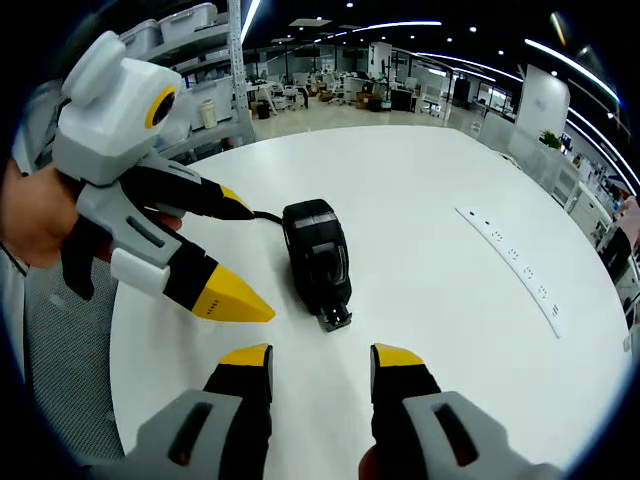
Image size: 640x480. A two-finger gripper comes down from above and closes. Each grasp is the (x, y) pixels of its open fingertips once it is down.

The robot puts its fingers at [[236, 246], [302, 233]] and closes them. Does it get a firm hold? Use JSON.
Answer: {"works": false, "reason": "finger_hits_object"}

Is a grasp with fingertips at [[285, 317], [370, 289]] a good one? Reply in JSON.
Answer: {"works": false, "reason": "misses"}

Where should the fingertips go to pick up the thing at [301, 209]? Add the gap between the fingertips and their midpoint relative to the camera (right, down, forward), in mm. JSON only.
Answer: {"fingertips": [[282, 268], [354, 247]], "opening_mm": 65, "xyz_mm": [-4, 10, 178]}

